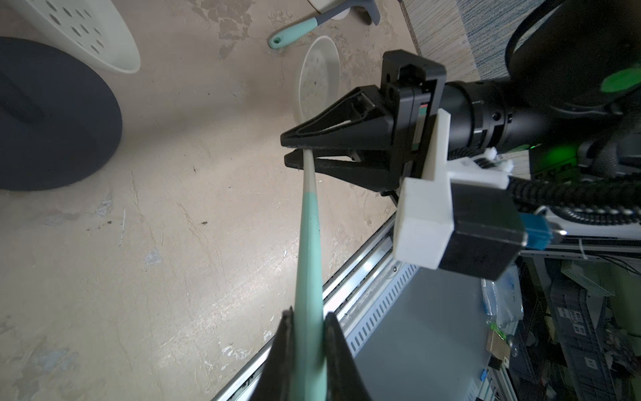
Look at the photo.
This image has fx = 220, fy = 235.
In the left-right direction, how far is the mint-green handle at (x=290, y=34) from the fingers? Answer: 3.1 cm to the left
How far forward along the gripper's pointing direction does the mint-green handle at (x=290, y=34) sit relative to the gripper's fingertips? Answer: 38.2 cm
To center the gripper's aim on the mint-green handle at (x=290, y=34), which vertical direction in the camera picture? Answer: up
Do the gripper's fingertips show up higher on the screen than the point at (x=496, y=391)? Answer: yes
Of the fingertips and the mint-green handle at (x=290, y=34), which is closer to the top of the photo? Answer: the mint-green handle at (x=290, y=34)
